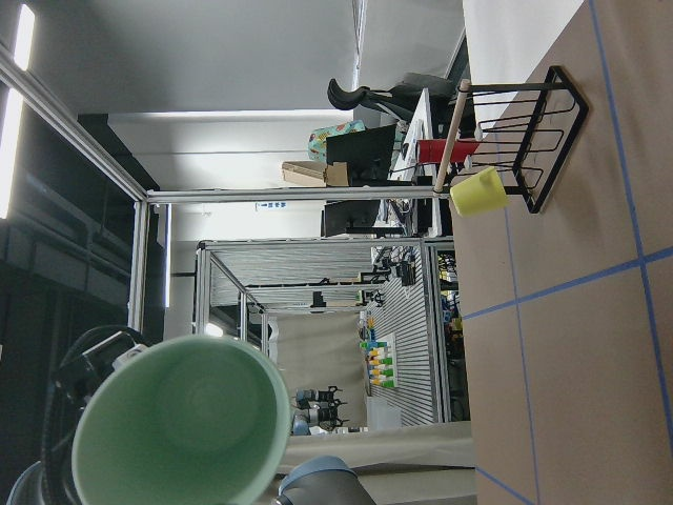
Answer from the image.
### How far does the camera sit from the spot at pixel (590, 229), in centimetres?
72.7 cm

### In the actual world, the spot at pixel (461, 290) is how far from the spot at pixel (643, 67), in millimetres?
867 mm

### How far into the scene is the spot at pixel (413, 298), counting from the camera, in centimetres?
232.5 cm

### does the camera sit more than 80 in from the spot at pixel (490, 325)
nope

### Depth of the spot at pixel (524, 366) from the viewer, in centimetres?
98.2 cm

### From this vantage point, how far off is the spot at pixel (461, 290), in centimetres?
139.2 cm

